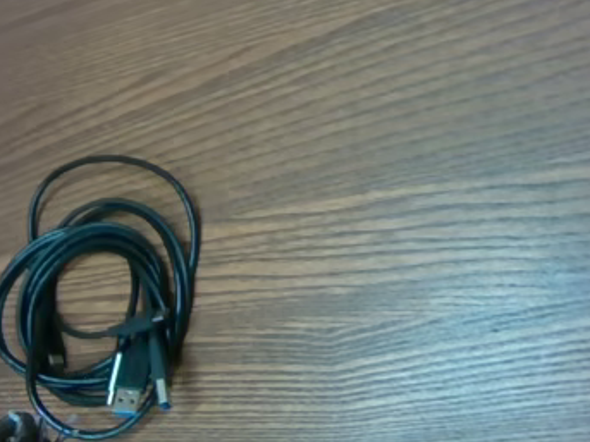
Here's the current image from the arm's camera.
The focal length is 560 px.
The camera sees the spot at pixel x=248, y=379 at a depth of 30cm.
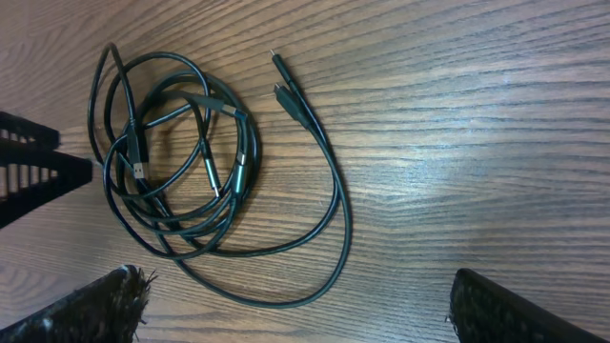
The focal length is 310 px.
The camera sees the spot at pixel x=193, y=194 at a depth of 25cm.
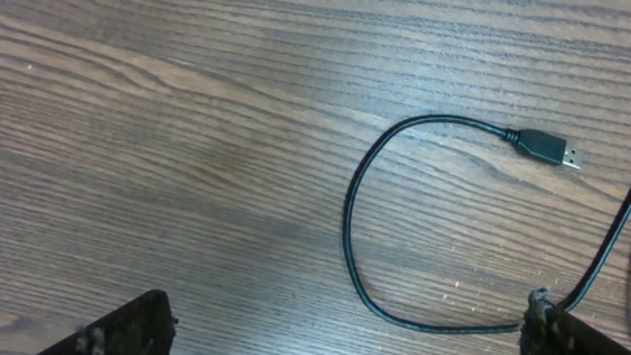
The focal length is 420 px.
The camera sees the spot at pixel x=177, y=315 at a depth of 26cm.
